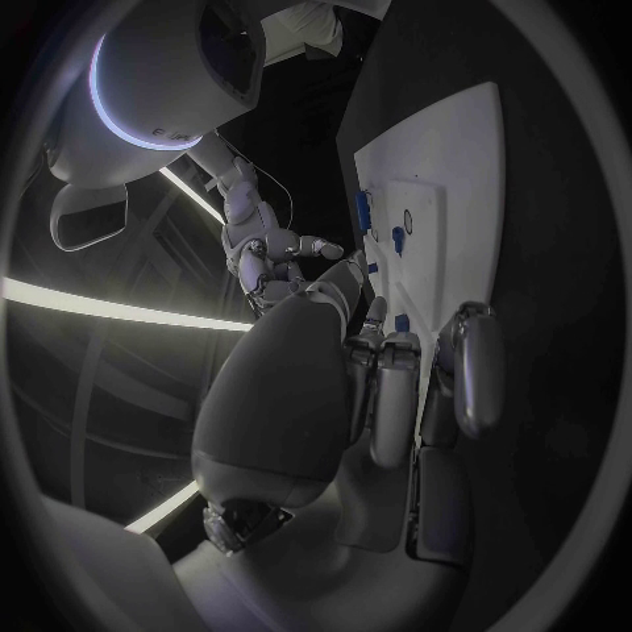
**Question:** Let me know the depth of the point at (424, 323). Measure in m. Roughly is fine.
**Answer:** 0.19 m

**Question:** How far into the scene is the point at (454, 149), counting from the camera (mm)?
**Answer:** 70 mm

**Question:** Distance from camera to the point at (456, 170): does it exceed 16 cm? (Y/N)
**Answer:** N

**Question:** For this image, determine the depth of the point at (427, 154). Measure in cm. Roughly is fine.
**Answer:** 10 cm

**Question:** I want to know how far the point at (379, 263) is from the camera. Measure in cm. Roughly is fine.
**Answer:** 32 cm

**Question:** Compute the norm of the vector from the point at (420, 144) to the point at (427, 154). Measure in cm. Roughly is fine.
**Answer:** 1 cm

